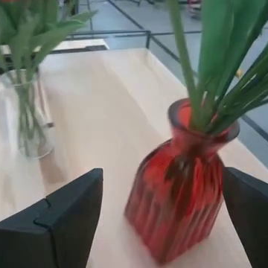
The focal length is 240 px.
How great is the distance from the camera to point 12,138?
451 millimetres

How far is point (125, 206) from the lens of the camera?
0.204 m

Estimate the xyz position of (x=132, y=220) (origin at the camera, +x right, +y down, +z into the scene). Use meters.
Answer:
(-0.001, 0.069, 0.190)

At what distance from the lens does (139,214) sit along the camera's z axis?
6.93 inches

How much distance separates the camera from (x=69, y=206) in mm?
70

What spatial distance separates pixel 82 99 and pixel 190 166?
0.695ft

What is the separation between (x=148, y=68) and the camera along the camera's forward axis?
39.7 cm

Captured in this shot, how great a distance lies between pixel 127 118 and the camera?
29.4cm

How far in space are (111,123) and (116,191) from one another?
95 mm

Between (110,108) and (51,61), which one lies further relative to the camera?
(51,61)

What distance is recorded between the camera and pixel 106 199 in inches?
8.16

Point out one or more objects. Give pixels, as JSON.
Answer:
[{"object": "red glass vase", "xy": [175, 200]}]

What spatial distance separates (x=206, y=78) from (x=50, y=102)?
0.238 meters

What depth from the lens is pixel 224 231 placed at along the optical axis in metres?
0.195

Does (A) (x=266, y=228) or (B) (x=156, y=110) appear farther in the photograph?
(B) (x=156, y=110)

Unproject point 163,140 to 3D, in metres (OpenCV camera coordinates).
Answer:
(0.033, 0.007, 0.271)

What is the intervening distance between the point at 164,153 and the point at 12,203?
0.978 feet

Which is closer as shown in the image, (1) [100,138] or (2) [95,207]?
(2) [95,207]
